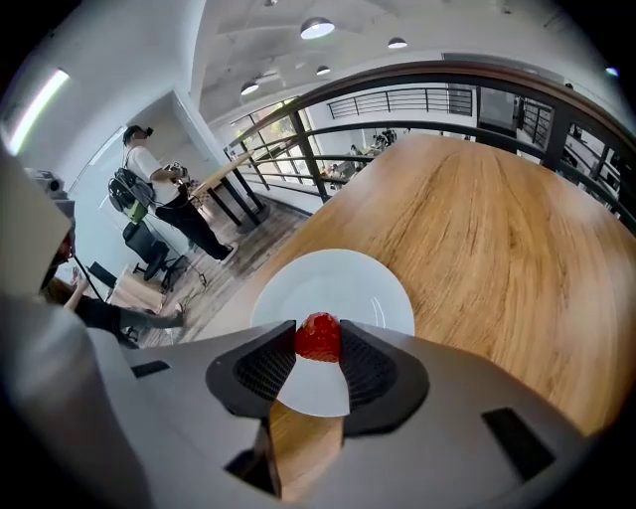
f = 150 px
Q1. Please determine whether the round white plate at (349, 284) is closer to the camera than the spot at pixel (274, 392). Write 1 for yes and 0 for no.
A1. 0

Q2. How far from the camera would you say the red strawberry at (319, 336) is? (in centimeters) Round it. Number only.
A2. 9

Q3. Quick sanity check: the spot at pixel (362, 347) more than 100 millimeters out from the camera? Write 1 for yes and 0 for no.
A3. 0

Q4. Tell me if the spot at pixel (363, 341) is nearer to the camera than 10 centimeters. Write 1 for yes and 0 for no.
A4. 1

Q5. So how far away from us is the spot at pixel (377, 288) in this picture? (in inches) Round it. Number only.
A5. 6

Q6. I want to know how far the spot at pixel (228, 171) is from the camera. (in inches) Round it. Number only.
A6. 48

